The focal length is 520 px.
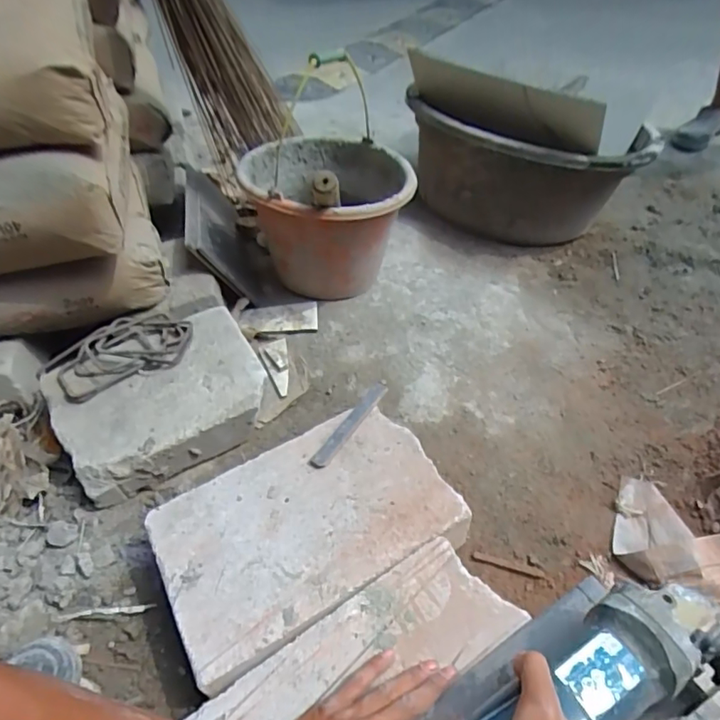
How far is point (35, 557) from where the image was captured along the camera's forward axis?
0.610 m

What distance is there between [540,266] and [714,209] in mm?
597

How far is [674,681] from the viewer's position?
373 millimetres

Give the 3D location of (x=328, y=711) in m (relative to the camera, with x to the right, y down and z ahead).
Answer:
(-0.025, 0.280, 0.418)

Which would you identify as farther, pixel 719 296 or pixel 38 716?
pixel 719 296

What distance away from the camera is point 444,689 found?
17.01 inches

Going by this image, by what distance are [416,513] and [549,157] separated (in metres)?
0.704

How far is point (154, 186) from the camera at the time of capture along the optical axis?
3.313 feet

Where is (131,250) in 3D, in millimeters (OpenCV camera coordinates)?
(-323, -155, 739)

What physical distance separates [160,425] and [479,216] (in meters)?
0.799

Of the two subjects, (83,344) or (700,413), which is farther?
(700,413)

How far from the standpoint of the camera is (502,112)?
92.5 cm

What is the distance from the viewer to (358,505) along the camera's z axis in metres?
0.571

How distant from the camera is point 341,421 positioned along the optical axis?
0.650 m

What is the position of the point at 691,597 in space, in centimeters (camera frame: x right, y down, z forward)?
(26.3, 18.8, 41.5)

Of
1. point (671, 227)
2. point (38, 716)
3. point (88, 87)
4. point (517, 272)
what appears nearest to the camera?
point (38, 716)

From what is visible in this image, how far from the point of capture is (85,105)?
2.016ft

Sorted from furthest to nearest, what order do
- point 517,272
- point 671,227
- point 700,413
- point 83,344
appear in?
point 671,227 → point 517,272 → point 700,413 → point 83,344

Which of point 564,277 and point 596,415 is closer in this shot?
point 596,415

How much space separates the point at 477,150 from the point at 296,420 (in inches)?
24.03

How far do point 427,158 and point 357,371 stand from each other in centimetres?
51.1

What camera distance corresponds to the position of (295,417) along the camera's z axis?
2.444ft

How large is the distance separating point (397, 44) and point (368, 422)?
1.981m
